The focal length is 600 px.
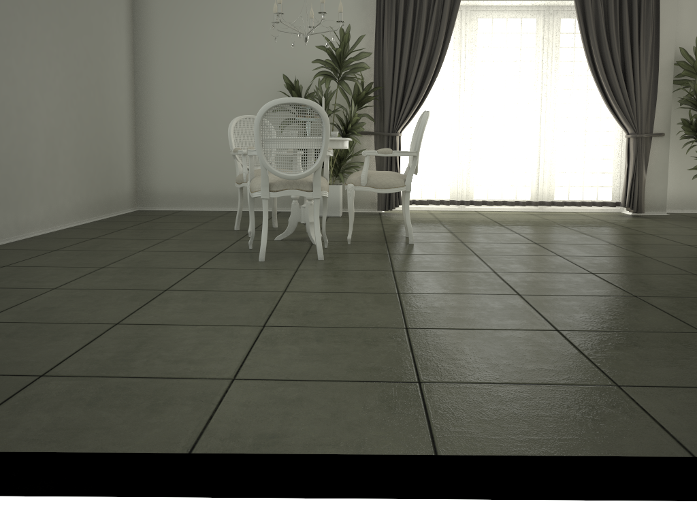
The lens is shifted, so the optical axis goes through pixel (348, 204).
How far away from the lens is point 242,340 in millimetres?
2285

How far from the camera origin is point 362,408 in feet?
5.54

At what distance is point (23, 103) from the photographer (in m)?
4.90

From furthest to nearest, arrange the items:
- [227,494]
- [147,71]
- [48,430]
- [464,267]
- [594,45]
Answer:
[147,71]
[594,45]
[464,267]
[48,430]
[227,494]

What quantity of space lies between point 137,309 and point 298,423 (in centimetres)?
140

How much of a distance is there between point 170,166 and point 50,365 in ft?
18.1

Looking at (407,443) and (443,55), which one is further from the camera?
(443,55)

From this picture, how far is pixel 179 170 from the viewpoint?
732 cm

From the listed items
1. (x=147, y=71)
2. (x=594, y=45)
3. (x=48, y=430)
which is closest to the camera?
(x=48, y=430)

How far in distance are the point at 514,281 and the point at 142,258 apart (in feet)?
7.88

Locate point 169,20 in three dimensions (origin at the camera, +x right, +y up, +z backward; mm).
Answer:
(-2140, 2193, -7170)

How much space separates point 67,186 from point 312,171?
2.96 metres

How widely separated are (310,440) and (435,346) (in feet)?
2.77

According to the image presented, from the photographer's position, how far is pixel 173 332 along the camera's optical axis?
93.8 inches

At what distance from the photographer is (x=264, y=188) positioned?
3.94 meters

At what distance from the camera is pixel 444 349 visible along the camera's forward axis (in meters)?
2.20

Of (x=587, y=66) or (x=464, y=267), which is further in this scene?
(x=587, y=66)

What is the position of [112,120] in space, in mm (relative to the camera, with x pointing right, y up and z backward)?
(-2604, 932, -6635)

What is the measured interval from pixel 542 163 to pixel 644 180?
3.83ft

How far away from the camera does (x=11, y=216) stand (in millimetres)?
4748

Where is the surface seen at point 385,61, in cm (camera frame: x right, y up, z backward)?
(43, 164, -689)

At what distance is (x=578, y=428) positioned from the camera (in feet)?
5.16

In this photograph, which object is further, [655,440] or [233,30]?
[233,30]
